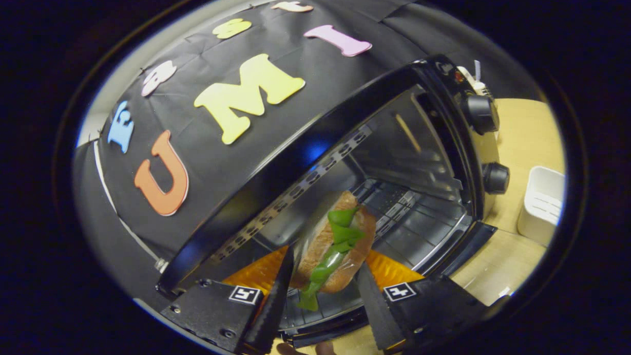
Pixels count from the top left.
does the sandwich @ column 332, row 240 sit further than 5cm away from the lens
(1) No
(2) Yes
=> (2)
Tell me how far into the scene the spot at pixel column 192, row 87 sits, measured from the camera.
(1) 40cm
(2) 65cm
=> (1)
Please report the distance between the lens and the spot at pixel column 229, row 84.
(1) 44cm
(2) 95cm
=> (1)
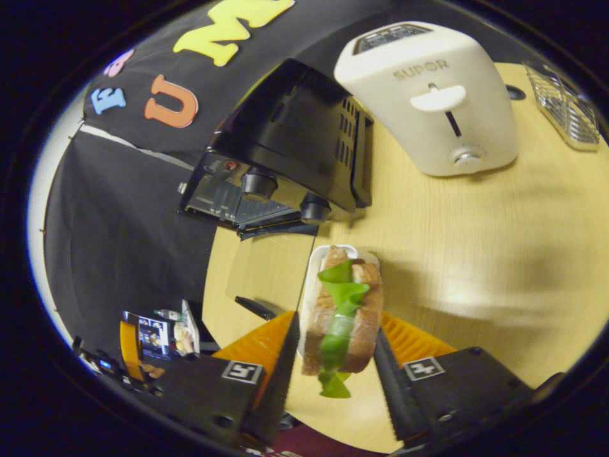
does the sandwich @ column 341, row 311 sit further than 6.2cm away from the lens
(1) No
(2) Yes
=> (2)
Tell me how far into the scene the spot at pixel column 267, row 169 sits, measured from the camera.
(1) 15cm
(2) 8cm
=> (1)
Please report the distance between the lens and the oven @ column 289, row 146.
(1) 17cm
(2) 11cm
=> (1)
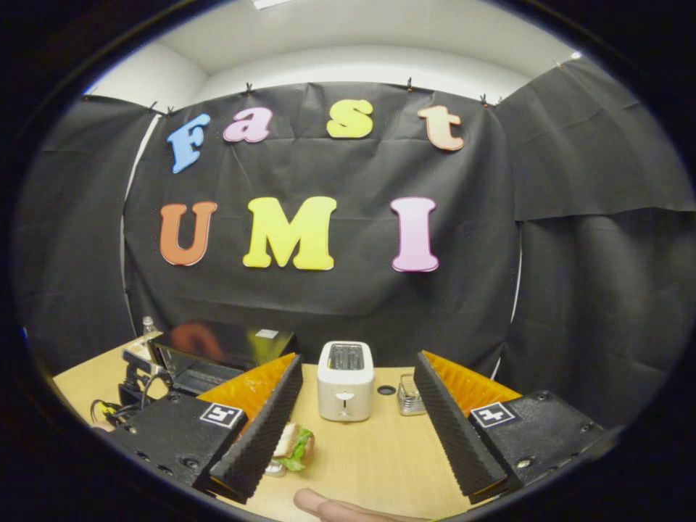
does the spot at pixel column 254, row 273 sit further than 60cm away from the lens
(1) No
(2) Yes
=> (2)
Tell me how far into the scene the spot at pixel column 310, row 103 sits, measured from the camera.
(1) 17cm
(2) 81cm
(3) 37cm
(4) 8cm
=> (2)
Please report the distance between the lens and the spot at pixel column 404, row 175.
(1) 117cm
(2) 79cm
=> (2)
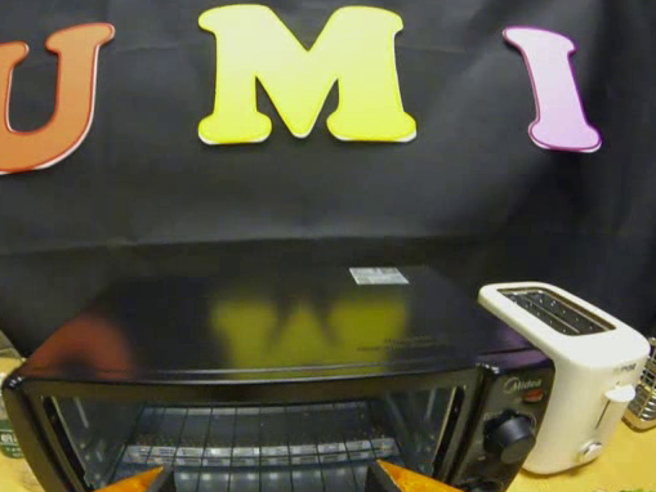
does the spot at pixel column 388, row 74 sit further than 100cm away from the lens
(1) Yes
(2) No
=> (2)
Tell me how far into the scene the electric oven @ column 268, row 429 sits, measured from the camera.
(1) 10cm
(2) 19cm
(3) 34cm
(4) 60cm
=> (3)
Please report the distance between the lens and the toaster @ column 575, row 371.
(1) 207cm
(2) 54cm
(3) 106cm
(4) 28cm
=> (4)
